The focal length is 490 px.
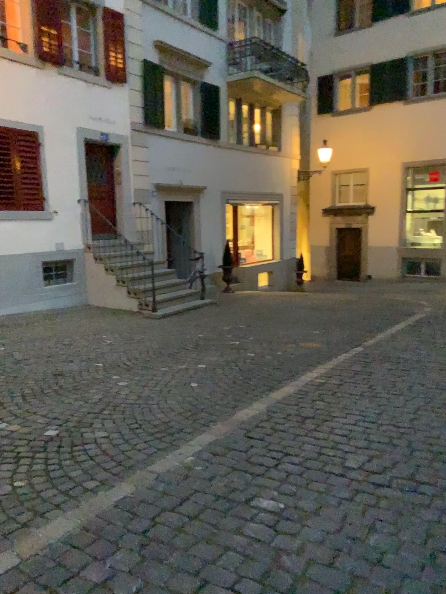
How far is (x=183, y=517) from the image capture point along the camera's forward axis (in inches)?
98.3

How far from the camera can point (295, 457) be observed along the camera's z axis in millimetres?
3207

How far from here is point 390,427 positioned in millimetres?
3682

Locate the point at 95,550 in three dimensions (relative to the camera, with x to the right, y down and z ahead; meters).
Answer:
(-0.58, 1.19, 2.24)

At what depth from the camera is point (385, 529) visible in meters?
2.38

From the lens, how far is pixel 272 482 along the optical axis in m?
2.86

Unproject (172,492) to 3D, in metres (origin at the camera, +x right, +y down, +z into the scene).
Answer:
(-0.28, 1.14, 2.76)

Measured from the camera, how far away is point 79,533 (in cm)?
237

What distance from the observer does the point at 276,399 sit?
14.5ft

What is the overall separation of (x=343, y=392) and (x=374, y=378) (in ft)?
1.92

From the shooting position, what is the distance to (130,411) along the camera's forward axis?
4.11 meters

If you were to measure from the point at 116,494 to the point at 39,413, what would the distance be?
154 cm

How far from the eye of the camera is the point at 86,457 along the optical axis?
320 cm

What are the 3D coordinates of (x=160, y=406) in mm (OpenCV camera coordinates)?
(-536, 1004, 4246)

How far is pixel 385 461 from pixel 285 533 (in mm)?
1055
